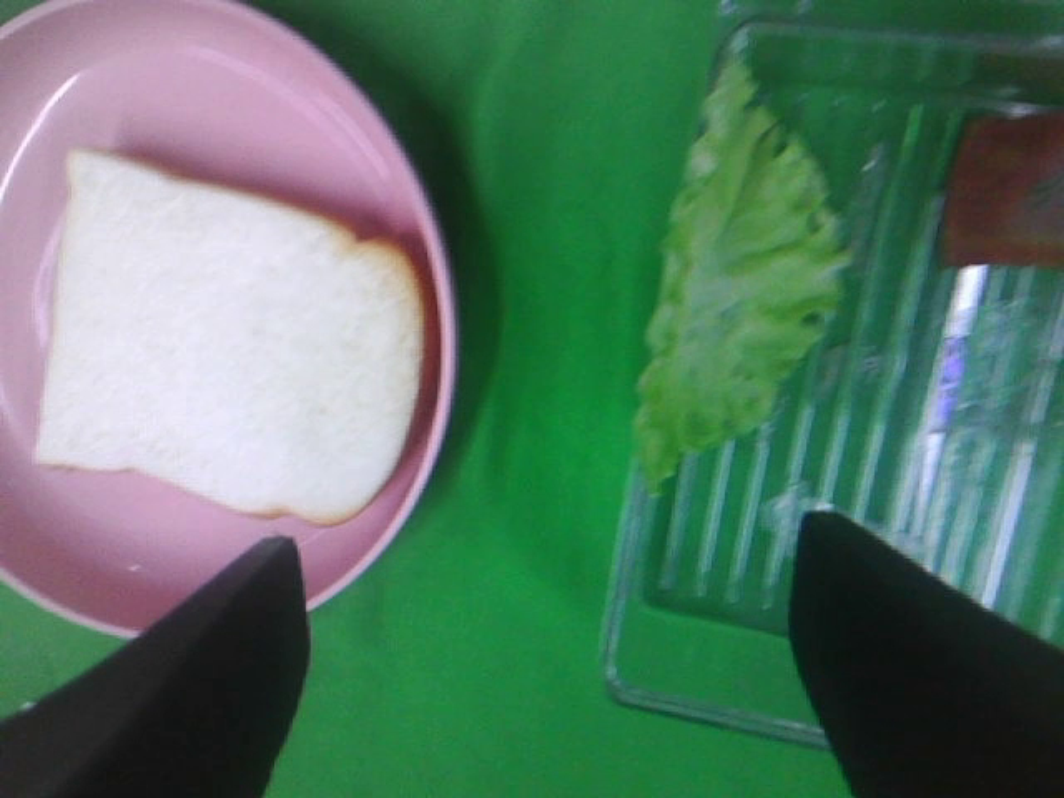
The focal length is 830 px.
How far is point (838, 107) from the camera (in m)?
0.249
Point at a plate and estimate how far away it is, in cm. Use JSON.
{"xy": [205, 90], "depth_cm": 27.4}
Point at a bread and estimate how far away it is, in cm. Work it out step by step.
Pixel: (235, 356)
Edge pixels: (54, 303), (418, 391)
Span in the image = √((418 - 54)² + (391 - 303)²) = 374 px
Physical span ≈ 12.4 cm
Distance from the camera = focal length × physical span / span in the image = 830 × 12.4 / 374 = 27.5 cm
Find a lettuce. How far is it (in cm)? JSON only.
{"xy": [755, 256], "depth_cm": 25.3}
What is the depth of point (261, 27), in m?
0.248
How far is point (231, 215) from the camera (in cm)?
25.9
